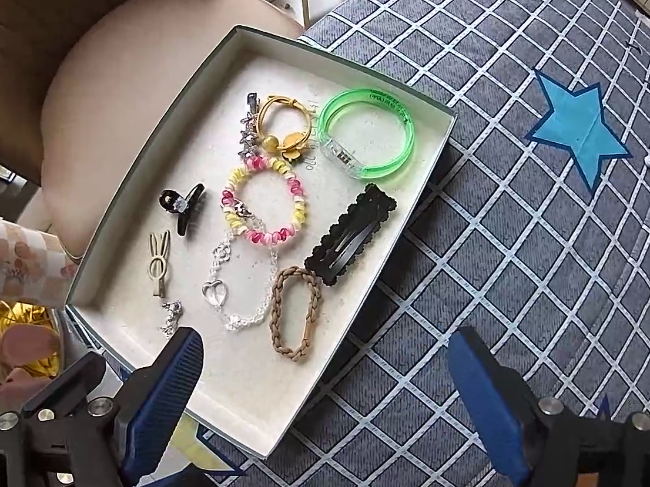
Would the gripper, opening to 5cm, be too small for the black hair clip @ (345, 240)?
No
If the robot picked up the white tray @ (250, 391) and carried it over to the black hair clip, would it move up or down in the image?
up
